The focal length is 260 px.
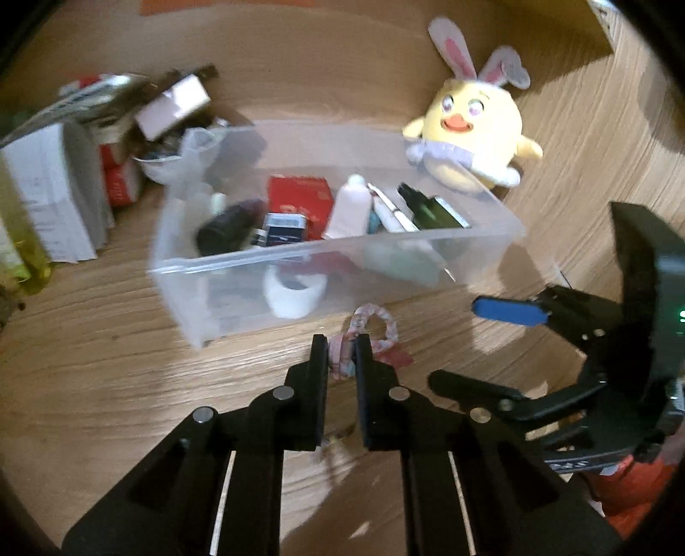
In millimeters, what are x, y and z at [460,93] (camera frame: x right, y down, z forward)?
(159, -249, 266)

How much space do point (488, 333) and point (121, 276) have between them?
31.1 centimetres

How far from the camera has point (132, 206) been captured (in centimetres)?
20.7

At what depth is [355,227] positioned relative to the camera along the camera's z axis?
18.8cm

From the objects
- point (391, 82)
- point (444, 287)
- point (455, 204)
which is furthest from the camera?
point (391, 82)

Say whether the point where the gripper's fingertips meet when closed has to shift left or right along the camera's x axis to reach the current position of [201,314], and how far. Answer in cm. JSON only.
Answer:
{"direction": "left", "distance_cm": 7.3}

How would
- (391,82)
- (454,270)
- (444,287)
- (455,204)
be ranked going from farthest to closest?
(391,82) > (455,204) > (444,287) > (454,270)

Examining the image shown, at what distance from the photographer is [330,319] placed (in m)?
0.179

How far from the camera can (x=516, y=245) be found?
12.06 inches

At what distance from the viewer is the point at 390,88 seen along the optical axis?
31.2 centimetres

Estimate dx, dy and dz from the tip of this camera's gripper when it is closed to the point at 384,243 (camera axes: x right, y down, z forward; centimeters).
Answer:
(2.2, -5.2, 0.2)

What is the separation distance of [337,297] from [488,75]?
39.4 cm

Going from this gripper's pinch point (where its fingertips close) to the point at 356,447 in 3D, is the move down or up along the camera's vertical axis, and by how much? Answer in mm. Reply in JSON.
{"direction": "down", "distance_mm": 62}

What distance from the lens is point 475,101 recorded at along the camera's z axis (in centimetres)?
25.6

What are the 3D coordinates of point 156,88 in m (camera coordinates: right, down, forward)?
(-0.163, -0.164, 0.140)

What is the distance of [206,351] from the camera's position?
145mm

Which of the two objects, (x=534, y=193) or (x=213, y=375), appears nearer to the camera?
(x=213, y=375)

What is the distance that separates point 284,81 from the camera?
25.6 cm

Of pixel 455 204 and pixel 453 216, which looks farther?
pixel 455 204

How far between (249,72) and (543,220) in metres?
0.457

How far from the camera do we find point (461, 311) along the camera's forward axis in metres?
0.208

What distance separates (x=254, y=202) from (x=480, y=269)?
207 millimetres

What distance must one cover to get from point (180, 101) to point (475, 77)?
15.36 inches

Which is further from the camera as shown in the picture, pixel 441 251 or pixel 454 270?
pixel 454 270

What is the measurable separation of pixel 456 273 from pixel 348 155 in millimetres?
159

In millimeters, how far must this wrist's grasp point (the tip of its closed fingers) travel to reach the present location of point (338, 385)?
37

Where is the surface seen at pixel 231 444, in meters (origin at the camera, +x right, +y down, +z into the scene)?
(-0.034, 0.051, 0.063)
